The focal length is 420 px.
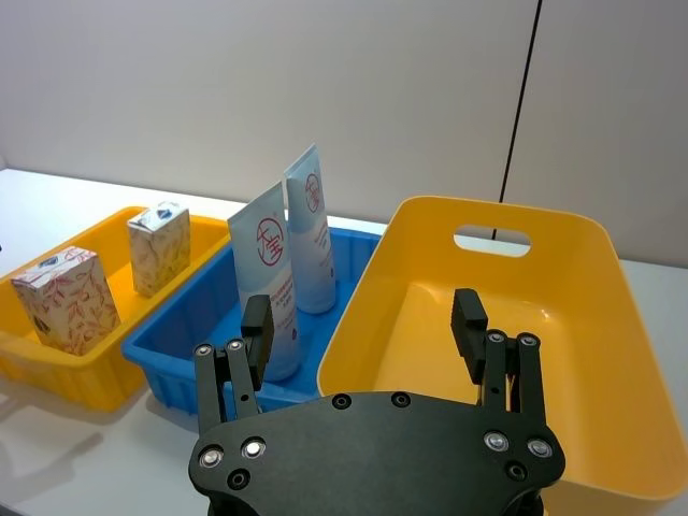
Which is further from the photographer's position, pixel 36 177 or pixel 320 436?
pixel 36 177

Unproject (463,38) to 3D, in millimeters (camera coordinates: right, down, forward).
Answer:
(142, -262, 504)

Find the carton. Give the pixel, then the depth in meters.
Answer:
(159, 247), 0.446 meters

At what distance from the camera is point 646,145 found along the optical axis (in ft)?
1.68

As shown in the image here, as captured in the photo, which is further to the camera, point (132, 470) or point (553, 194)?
point (553, 194)

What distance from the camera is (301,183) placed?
37.9cm

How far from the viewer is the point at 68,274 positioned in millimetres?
348

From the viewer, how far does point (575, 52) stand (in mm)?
481

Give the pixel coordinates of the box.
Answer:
(68,302)

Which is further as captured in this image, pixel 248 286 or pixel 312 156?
pixel 312 156

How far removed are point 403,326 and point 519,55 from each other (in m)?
0.35

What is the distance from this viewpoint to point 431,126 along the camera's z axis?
0.57 meters

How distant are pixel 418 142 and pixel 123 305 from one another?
0.43m

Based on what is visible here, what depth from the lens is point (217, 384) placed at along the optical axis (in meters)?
0.15

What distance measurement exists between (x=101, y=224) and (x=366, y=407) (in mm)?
481

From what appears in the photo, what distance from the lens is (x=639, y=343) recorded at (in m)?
0.28

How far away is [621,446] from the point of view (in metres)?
0.27

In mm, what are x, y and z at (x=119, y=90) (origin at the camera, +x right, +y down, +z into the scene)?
(-362, -265, 670)

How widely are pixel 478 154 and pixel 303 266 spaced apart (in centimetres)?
30.6
